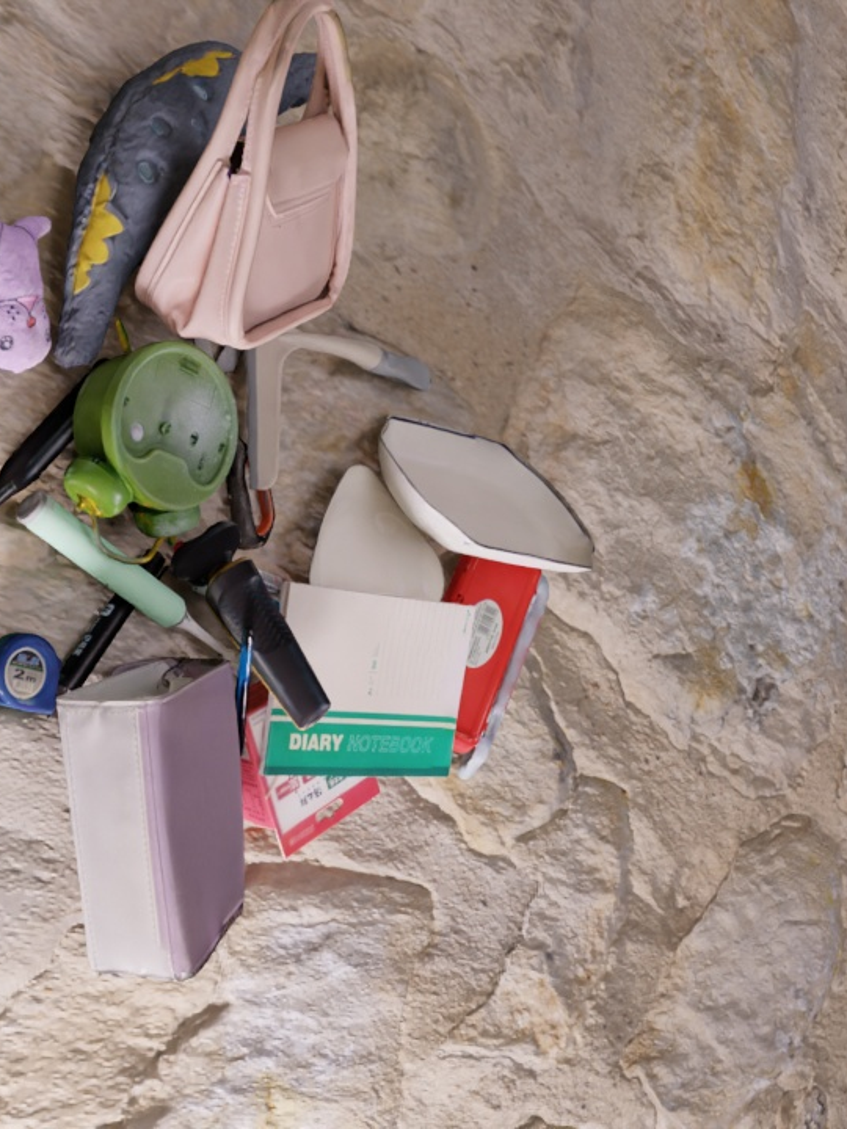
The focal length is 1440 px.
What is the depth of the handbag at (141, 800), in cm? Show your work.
Edge pixels: (143, 661), (165, 979)
Physical span across the view ≈ 22.6 cm
Apparent span = √((165 - 143)² + (979 - 661)²) = 319 px
Distance from the camera = focal length · physical span / apparent span = 1440 · 22.6 / 319 = 102.0 cm
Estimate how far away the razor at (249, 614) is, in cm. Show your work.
Edge pixels: (201, 533), (304, 728)
Physical span across the view ≈ 16.3 cm
Apparent span = √((304 - 201)² + (728 - 533)²) = 221 px
Distance from the camera = focal length · physical span / apparent span = 1440 · 16.3 / 221 = 106.2 cm
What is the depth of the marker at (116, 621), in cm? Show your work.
Edge pixels: (162, 553), (59, 694)
Physical span across the view ≈ 12.6 cm
Apparent span = √((162 - 59)² + (694 - 553)²) = 175 px
Distance from the camera = focal length · physical span / apparent span = 1440 · 12.6 / 175 = 103.7 cm
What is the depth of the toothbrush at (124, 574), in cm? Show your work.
Edge pixels: (22, 500), (235, 661)
Physical span across the view ≈ 19.1 cm
Apparent span = √((235 - 22)² + (661 - 500)²) = 267 px
Distance from the camera = focal length · physical span / apparent span = 1440 · 19.1 / 267 = 103.0 cm
